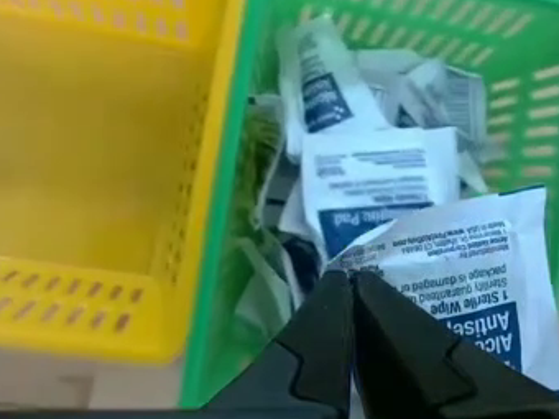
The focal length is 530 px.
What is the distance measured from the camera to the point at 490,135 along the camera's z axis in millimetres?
206

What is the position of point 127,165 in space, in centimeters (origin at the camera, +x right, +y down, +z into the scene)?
(-5.6, -1.6, 20.3)

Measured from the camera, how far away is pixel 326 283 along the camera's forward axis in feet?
0.319

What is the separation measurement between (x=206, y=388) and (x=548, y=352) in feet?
0.323

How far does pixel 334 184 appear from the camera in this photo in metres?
0.165

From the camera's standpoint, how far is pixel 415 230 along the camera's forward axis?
115 mm

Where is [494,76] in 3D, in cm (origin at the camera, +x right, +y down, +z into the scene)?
(8.6, -5.3, 20.8)

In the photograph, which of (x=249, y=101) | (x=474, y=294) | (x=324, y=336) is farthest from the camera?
(x=249, y=101)

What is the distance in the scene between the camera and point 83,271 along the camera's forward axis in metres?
0.200

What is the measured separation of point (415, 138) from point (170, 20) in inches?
3.58

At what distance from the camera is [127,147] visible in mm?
203

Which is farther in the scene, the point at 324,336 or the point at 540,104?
the point at 540,104

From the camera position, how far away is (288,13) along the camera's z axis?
18.9 centimetres

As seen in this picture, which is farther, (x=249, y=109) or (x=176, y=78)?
(x=176, y=78)

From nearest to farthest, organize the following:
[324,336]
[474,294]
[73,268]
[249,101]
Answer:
[324,336], [474,294], [249,101], [73,268]

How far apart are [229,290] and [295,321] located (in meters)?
0.119

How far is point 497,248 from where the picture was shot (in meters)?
0.114

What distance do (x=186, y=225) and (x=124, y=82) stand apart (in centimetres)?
7.5

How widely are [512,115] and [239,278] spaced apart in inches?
4.71

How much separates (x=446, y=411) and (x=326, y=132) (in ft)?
0.410

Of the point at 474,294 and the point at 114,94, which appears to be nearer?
the point at 474,294

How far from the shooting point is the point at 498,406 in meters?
0.056

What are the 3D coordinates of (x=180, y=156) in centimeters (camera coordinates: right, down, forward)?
(-3.7, -2.0, 20.5)
